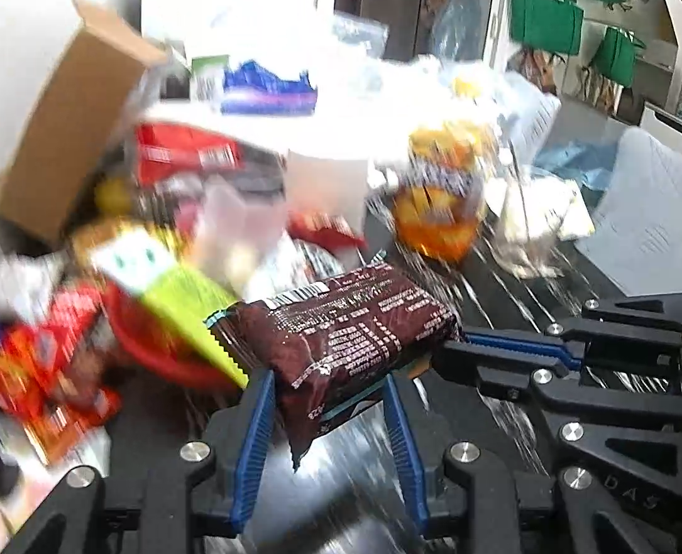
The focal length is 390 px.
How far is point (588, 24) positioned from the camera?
163.8 centimetres

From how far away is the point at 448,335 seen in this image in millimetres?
154

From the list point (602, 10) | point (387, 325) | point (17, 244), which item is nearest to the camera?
point (387, 325)

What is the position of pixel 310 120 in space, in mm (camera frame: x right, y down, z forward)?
(-42, -220, 512)

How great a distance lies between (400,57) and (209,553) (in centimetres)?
345.1

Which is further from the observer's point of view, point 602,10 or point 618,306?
point 602,10

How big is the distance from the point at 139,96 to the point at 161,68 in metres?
0.066

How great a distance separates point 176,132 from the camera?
0.434 metres

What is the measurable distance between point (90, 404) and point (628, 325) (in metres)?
0.314

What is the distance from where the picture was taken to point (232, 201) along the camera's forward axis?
24.6 cm

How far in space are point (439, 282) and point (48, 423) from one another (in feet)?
1.221

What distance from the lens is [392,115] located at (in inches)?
20.47

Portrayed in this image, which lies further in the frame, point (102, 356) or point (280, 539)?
point (102, 356)

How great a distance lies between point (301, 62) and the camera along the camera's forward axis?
0.593m

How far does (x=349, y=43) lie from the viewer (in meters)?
0.595

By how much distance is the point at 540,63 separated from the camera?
1656 mm

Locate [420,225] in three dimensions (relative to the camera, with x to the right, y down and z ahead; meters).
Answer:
(0.088, -0.056, 0.417)

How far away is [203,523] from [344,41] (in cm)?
70.5

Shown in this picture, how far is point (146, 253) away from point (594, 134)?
2.354m

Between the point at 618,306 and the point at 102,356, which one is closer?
the point at 618,306

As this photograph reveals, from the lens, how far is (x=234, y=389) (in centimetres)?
24.2

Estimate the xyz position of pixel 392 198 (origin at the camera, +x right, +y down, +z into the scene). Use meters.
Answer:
(0.075, -0.113, 0.549)

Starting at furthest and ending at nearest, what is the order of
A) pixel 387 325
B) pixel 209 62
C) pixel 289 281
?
pixel 209 62 > pixel 289 281 > pixel 387 325
